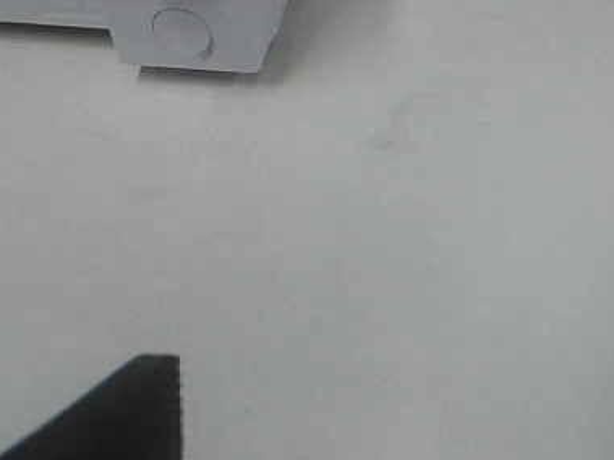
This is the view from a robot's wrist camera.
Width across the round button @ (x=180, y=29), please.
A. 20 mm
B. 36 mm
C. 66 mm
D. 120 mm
B
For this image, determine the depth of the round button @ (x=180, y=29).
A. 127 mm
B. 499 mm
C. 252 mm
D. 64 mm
B
